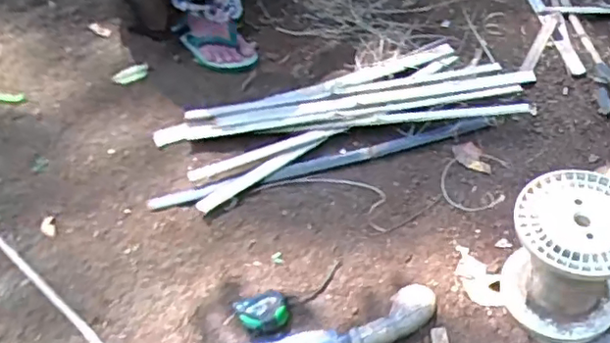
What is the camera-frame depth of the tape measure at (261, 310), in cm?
102.4
